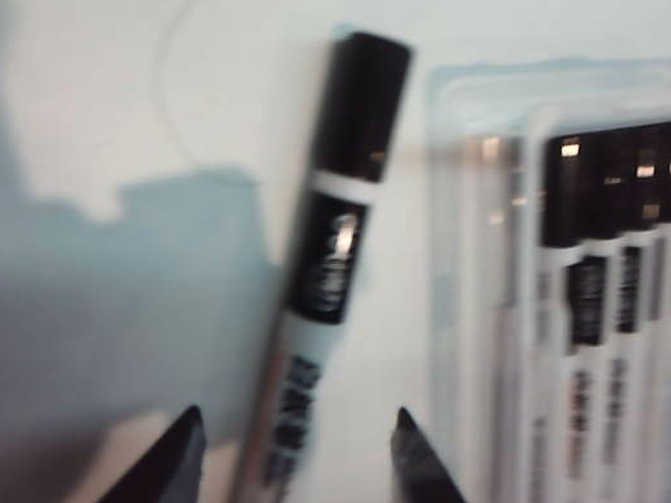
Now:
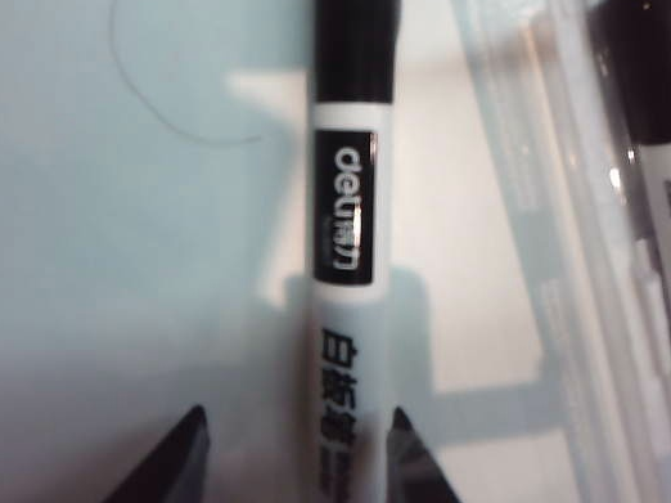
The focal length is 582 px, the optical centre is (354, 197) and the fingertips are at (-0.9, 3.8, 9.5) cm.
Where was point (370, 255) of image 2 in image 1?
[344, 301]
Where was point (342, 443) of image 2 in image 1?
[291, 449]
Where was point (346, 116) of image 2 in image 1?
[345, 188]
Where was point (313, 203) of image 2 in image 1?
[298, 250]
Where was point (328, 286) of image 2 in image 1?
[305, 321]
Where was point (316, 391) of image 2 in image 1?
[274, 405]
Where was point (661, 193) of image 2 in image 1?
[538, 280]
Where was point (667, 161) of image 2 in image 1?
[548, 259]
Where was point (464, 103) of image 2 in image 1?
[417, 184]
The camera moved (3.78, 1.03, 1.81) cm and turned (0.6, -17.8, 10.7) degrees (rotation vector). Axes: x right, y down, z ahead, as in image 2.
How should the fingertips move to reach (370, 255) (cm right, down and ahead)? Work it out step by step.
In image 1: (344, 301)
Lens distortion: small
With the camera's turn undone = (344, 301) rotated by (-0.6, 17.8, -10.7) degrees = (551, 295)
Parallax in x = 551 - 370 = 181 px
Pixels from centre = 551 - 354 = 197 px
Depth = (focal length · move right - pixels from centre · move ahead) / parallax = (582 · 3.78 - 197 · 1.81) / 181 = (2199.96 - 356.57) / 181 = 1843.39 / 181 = 10.2 cm
Right of the camera = (x - centre x) · depth / focal length = (370 - 354) · 10.2 / 582 = 0.3 cm
Down from the camera = (y - centre y) · depth / focal length = (255 - 197) · 10.2 / 582 = 1.0 cm
From the fingertips = (right, down, depth) - fingertips = (0.3, 1.0, 10.2) - (-0.9, 3.8, 9.5) = (1.2, -2.8, 0.7) cm
Between the fingers? no
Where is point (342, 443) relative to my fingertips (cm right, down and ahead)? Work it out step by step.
In image 1: (291, 449)
Lens distortion: small
With the camera's turn undone = (291, 449) rotated by (-0.6, 17.8, -10.7) degrees = (524, 454)
Parallax in x = 524 - 342 = 182 px
Pixels from centre = 524 - 354 = 170 px
Depth = (focal length · move right - pixels from centre · move ahead) / parallax = (582 · 3.78 - 170 · 1.81) / 182 = (2199.96 - 307.7) / 182 = 1892.26 / 182 = 10.4 cm
Right of the camera = (x - centre x) · depth / focal length = (342 - 354) · 10.4 / 582 = -0.2 cm
Down from the camera = (y - centre y) · depth / focal length = (443 - 197) · 10.4 / 582 = 4.4 cm
From the fingertips = (right, down, depth) - fingertips = (-0.2, 4.4, 10.4) - (-0.9, 3.8, 9.5) = (0.7, 0.6, 0.9) cm
Between the fingers? maybe
